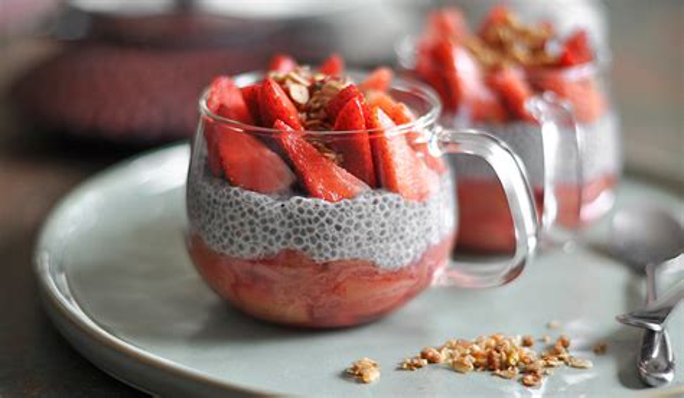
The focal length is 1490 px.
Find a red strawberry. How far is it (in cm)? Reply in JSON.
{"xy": [318, 169], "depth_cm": 46.1}
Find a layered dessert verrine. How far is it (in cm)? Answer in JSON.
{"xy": [315, 196], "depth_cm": 46.2}
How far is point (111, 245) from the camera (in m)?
0.557
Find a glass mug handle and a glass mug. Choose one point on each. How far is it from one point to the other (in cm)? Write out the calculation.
Glass mug handle: at (514, 199), depth ≈ 49.0 cm
Glass mug: at (345, 232), depth ≈ 46.5 cm
Offset across the image ≈ 5.7 cm
Depth offset = 49.0 − 46.5 = 2.5 cm
Distance = √(offset across the image² + depth offset²) = √(5.7² + 2.5²) = 6.2 cm
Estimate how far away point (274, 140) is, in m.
0.463
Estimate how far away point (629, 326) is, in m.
0.488
